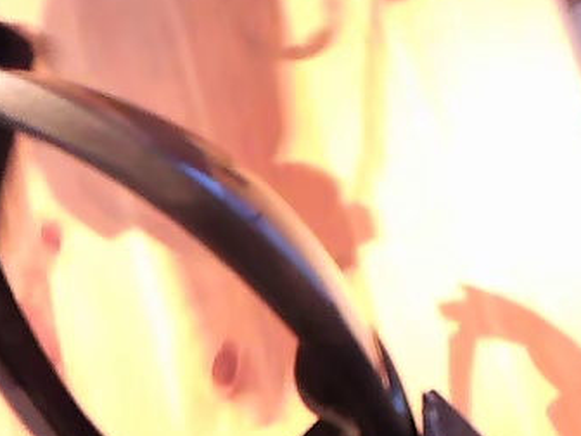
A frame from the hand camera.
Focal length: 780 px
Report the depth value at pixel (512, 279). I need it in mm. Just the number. 228
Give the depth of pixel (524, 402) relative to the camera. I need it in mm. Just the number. 223
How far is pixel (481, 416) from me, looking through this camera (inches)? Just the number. 9.0
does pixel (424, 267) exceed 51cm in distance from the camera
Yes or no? no
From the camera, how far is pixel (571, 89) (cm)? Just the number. 22.4
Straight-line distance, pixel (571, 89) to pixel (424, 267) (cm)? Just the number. 6.9
